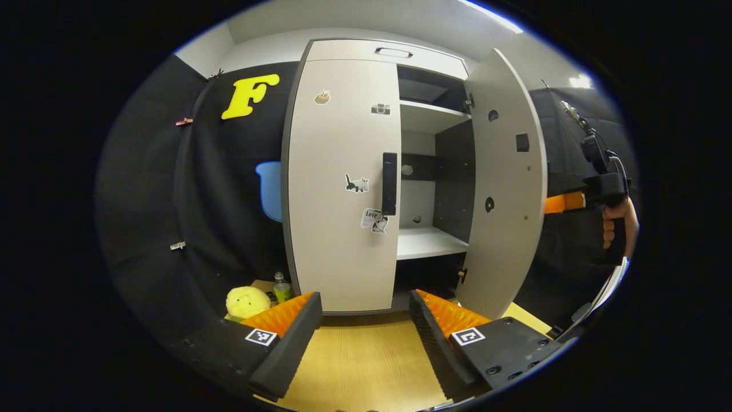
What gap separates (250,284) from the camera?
2.616ft

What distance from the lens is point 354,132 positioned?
15.07 inches

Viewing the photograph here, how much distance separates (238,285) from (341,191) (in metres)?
0.939

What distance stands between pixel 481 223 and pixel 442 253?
15.1cm

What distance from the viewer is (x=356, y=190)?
1.333 feet

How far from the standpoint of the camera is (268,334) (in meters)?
0.063

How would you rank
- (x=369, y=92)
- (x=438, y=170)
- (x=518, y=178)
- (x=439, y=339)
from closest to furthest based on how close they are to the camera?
(x=439, y=339) → (x=518, y=178) → (x=369, y=92) → (x=438, y=170)

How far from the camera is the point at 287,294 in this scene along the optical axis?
1.816 feet

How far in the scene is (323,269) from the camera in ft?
1.420

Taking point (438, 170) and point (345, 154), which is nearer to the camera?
point (345, 154)

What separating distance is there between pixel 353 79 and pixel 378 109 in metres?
0.123

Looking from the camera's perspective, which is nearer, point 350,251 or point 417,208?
point 350,251

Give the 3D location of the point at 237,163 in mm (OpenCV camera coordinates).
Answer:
(-601, -239, 692)

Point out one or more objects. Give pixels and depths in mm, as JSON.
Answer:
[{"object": "bottle", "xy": [281, 288], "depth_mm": 544}]

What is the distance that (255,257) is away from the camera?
78.6 centimetres

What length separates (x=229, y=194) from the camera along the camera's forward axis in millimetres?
704

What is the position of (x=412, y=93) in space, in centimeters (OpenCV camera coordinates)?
(18.8, -51.6, 57.4)

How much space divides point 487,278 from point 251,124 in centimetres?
115.3
